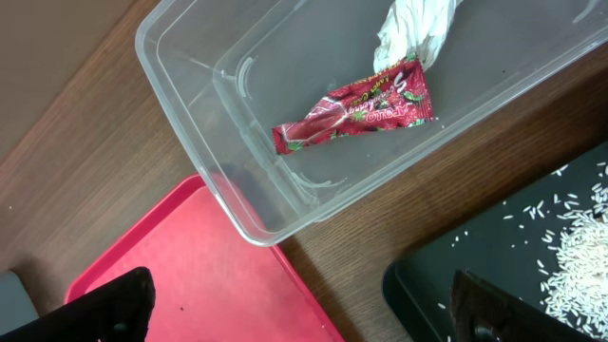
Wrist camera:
From where the picture was taken, the spot at pixel (256, 69) is about 30.4 centimeters away.
The real-world distance between the spot at pixel (516, 49) and the spot at pixel (503, 18) is approximately 2.7 centimeters.
From the viewpoint of this photo, the spot at pixel (503, 18) is 24.0 centimeters away.
From the look of it, the spot at pixel (112, 276) is 37.7 centimeters from the camera.
